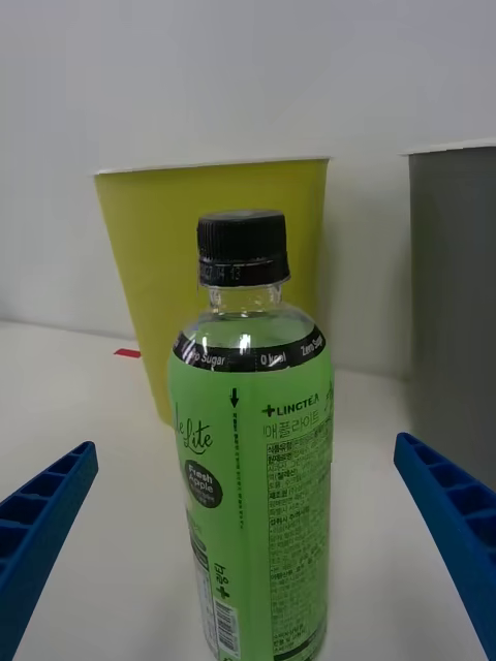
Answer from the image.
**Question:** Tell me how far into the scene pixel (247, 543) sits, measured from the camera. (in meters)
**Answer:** ~0.149 meters

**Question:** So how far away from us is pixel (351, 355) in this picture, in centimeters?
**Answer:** ~46.6 centimeters

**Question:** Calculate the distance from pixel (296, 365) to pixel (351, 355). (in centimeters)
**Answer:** ~35.3 centimeters

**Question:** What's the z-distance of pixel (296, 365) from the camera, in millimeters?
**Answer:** ~130 millimeters

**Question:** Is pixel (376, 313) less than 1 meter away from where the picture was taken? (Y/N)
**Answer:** Y

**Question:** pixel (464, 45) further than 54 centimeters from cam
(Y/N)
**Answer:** N

